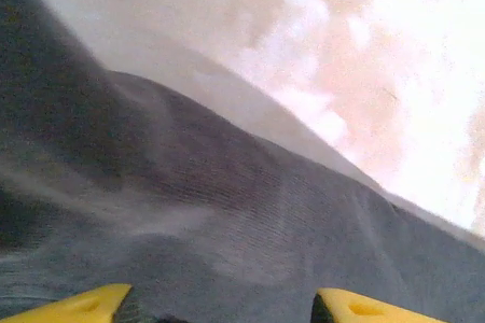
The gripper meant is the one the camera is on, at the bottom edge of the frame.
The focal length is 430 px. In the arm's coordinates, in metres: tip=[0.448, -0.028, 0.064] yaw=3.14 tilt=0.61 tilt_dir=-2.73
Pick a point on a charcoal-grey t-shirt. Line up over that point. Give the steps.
Charcoal-grey t-shirt: pixel (239, 214)
Spot straight below the gripper: (152, 242)
Error right in the image ≈ 0.029 m
Error up in the image ≈ 0.003 m
Image right, in the arm's axes = (cos(yaw), sin(yaw)) = (cos(3.14), sin(3.14)) = (-1.000, 0.002)
Image up, in the arm's axes = (-sin(yaw), cos(yaw)) = (-0.002, -1.000)
Move = error right × image right + error up × image up = 0.029 × (-1.000, 0.002) + 0.003 × (-0.002, -1.000) = (-0.029, -0.003) m
Goal = tip + move = (0.448, -0.028) + (-0.029, -0.003) = (0.419, -0.031) m
Length of the move = √((-0.029)² + (-0.003)²) = 0.029 m
Lined up to begin with (within 0.02 m)? 0.029 ≥ 0.02, so no
